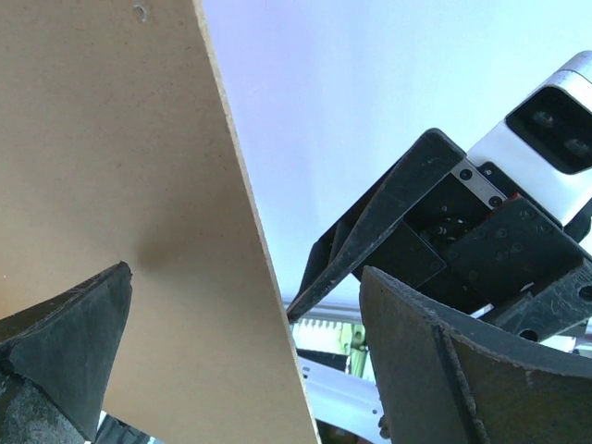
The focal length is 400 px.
gripper tip distance to the brown backing board located at [55, 76] ... 9 centimetres
